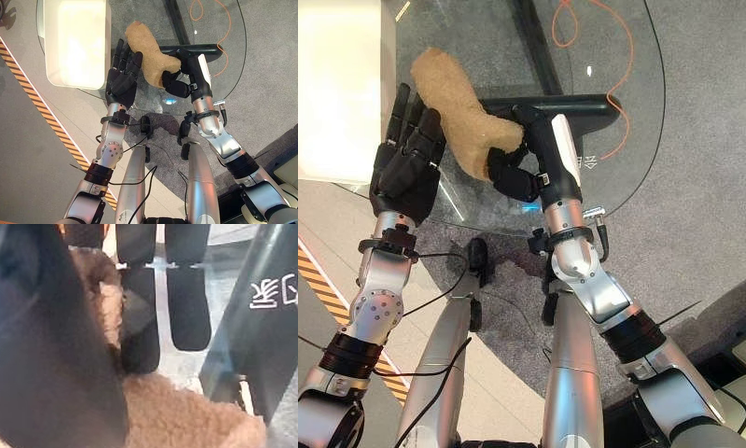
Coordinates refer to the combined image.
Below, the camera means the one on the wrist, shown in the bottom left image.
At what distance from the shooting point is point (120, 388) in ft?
0.30

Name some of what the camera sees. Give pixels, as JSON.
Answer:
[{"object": "cloth", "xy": [177, 447]}]

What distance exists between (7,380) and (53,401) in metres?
0.01

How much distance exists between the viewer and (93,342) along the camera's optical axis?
7.4cm

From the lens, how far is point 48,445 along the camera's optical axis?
0.08 metres

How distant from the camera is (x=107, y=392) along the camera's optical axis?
85 millimetres

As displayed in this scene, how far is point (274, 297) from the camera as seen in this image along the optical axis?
10.94 inches

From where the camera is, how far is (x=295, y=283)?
26.6 cm

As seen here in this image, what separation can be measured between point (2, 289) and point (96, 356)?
3.0cm

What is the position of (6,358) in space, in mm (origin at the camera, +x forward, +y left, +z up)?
(59, 26, -4)

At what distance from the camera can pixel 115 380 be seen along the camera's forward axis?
0.294 ft

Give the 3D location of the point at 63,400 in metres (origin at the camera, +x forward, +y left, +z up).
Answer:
(0.074, 0.019, -0.014)

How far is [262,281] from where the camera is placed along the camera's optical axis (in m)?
0.28

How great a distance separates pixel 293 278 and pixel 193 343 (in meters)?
0.18
